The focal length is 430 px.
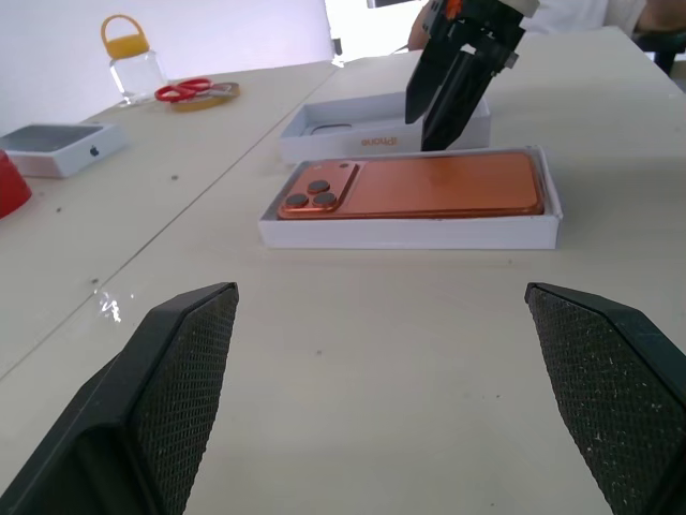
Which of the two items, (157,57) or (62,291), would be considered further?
(157,57)

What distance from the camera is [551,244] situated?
0.224 m

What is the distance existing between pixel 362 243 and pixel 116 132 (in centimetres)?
41.5

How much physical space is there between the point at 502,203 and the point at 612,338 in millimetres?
173

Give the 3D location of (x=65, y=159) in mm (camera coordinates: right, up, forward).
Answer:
(-305, 112, 462)

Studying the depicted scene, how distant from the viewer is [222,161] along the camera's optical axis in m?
0.421

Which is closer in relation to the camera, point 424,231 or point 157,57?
point 424,231

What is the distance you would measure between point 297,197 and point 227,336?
19.1 centimetres

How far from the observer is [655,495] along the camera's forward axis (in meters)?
0.062

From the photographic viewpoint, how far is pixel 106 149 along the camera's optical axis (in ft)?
1.652

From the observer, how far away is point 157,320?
0.243 feet

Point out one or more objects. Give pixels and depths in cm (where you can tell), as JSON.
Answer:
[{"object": "shallow white box", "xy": [407, 232], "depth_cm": 24.6}, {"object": "white lid", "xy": [321, 140]}]

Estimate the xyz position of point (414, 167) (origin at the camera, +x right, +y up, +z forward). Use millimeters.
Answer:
(48, 63, 286)

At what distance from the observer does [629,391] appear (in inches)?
2.61

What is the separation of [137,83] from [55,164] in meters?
0.291

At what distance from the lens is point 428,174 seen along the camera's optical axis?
0.905ft

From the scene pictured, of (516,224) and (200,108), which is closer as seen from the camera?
(516,224)

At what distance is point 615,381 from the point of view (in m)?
0.070
